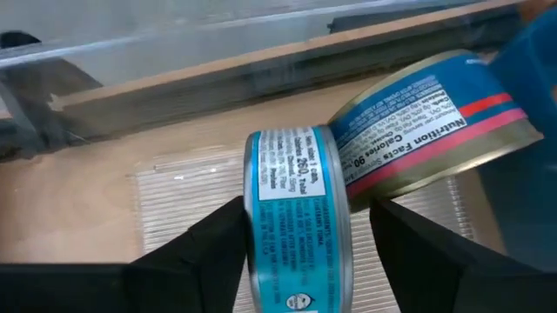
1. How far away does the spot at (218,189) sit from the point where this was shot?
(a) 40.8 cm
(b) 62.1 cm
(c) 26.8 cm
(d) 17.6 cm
d
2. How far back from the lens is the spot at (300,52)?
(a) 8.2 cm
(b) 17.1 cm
b
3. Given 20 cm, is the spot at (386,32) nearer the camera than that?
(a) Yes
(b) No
a
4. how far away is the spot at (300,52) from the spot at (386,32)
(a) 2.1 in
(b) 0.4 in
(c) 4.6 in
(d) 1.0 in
a
